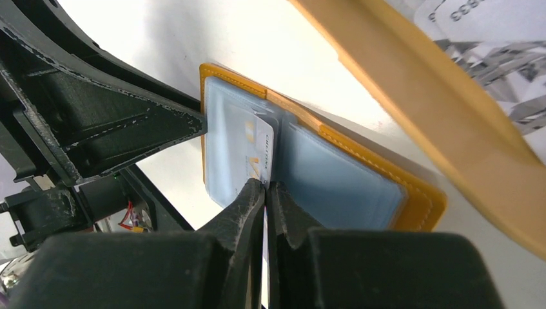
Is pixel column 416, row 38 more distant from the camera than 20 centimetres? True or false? False
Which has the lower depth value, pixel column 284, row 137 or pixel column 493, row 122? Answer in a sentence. Pretty sure it's pixel column 493, row 122.
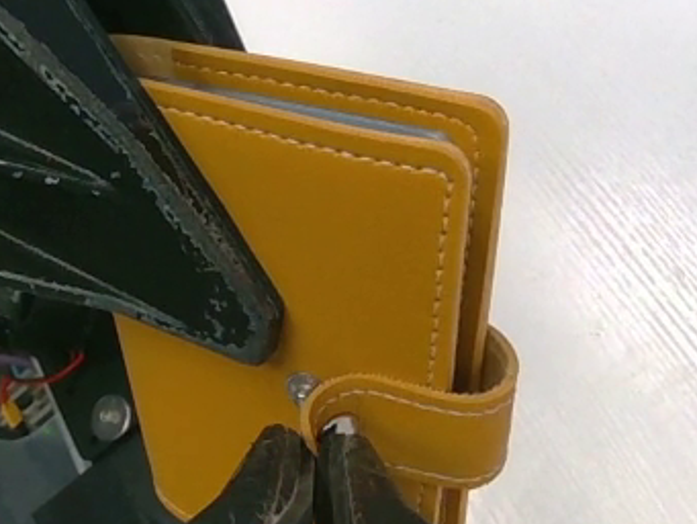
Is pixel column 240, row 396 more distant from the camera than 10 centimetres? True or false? True
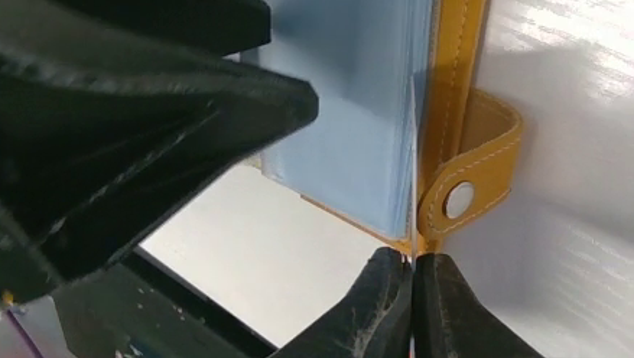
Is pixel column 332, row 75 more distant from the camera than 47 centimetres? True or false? False
